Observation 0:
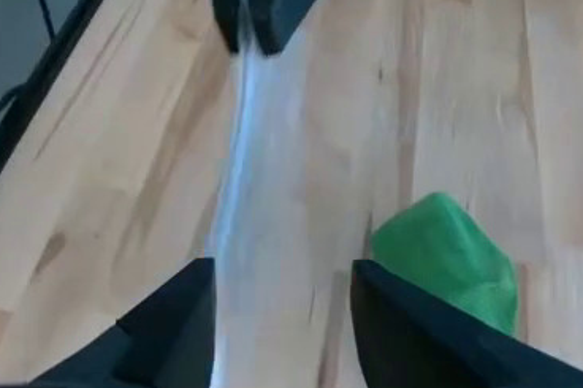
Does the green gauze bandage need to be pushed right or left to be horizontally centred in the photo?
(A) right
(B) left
(B)
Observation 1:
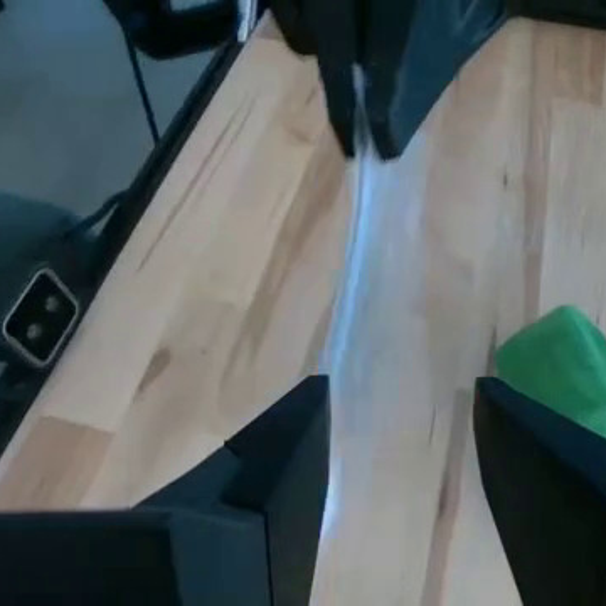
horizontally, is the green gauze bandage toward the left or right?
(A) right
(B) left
(A)
